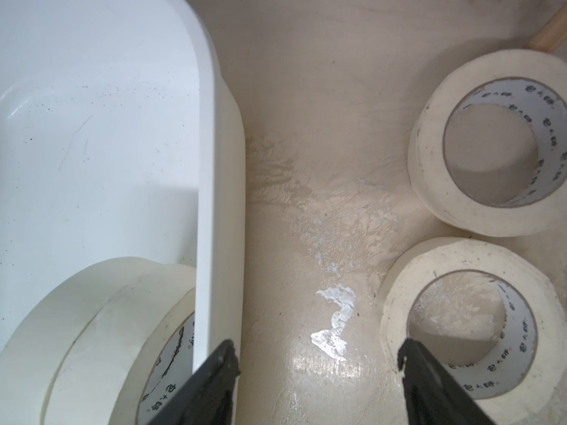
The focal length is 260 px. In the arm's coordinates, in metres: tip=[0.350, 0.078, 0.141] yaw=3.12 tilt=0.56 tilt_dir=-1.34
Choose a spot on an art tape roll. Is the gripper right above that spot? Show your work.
Art tape roll: at (526, 80)
Going straight down, the gripper lands at: (345, 288)
Offset right in the image ≈ 0.121 m
Offset up in the image ≈ 0.139 m
Image right, in the arm's axes = (cos(yaw), sin(yaw)) = (cos(3.12), sin(3.12)) = (-1.000, 0.022)
Image up, in the arm's axes = (-sin(yaw), cos(yaw)) = (-0.022, -1.000)
Move = offset right × image right + offset up × image up = 0.121 × (-1.000, 0.022) + 0.139 × (-0.022, -1.000) = (-0.124, -0.136) m
Target = tip + move = (0.350, 0.078) + (-0.124, -0.136) = (0.226, -0.058) m
Distance to move = √((-0.124)² + (-0.136)²) = 0.184 m
Lined up (within 0.02 m)? 0.184 ≥ 0.02, so no
